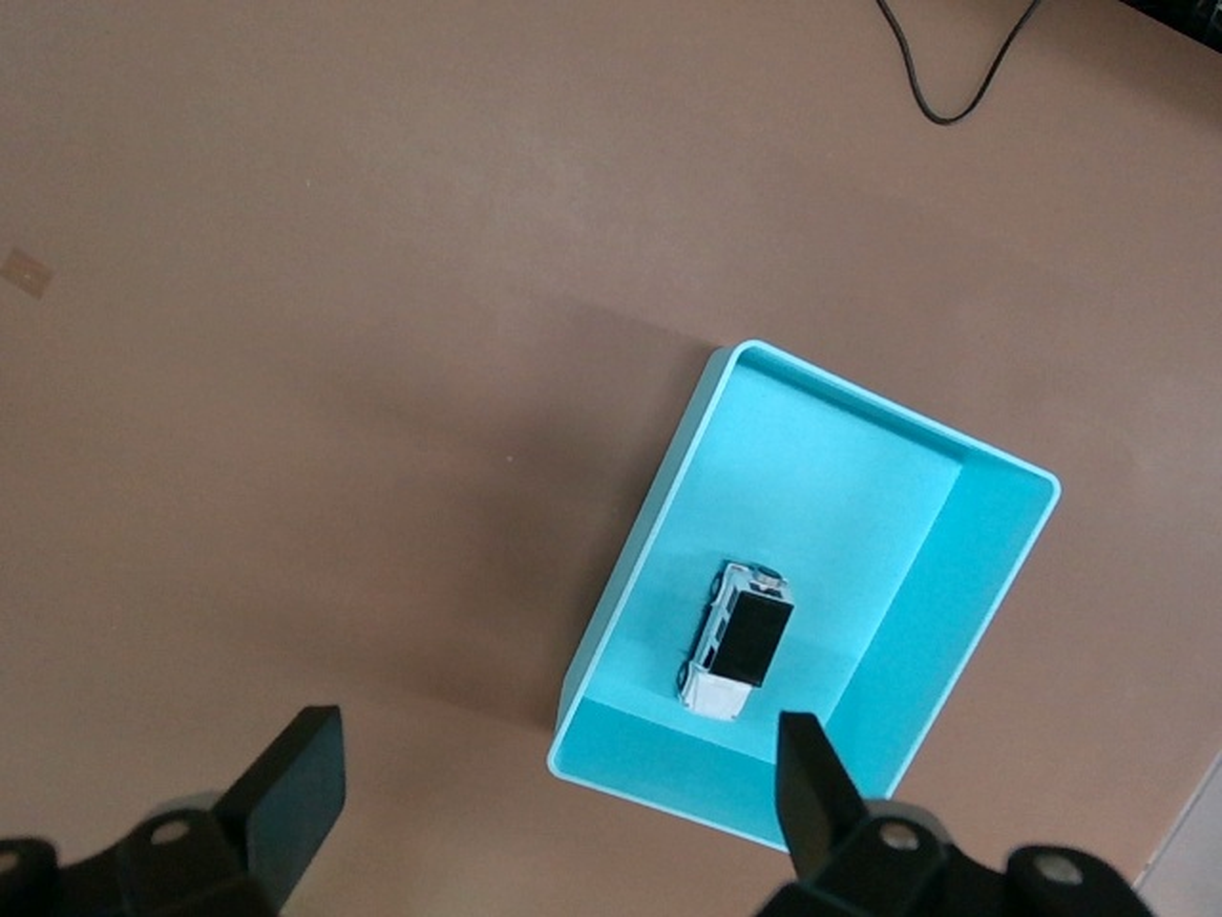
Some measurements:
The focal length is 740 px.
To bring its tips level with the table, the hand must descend 39.8 cm.
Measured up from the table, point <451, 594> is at 0.0 cm.
